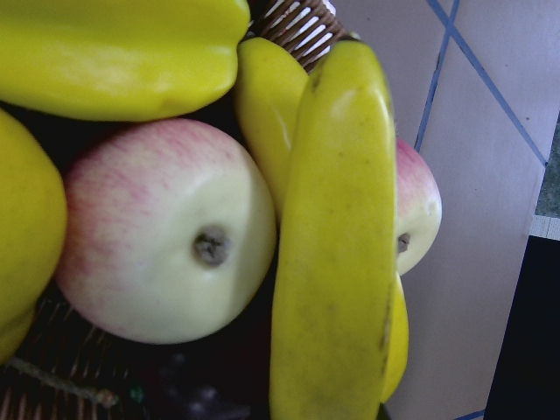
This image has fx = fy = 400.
How much deeper does the surface at (57, 334) sit in the image than the surface at (214, 296)? Use cm. Number only. 3.8
Distance from camera to the surface at (334, 27) minus distance to the surface at (361, 208): what is it? Use cm. Number only. 9.1
Estimate the distance that separates the surface at (38, 214) and the surface at (57, 334). Use cm. Number only. 9.5
Any idea how far the surface at (334, 27) is from the surface at (80, 23)? Use cm. Number only. 12.7
How far is the surface at (367, 143) from where the picture was taken? Use cm. Number only. 10.5
Say how far the surface at (367, 143) is from the surface at (361, 208). Use cm. Number only. 1.7
What's the depth to the surface at (38, 214)? Use cm. Number only. 9.6
How far is the surface at (80, 23) from where the picture was taken? Use cm. Number only. 10.4
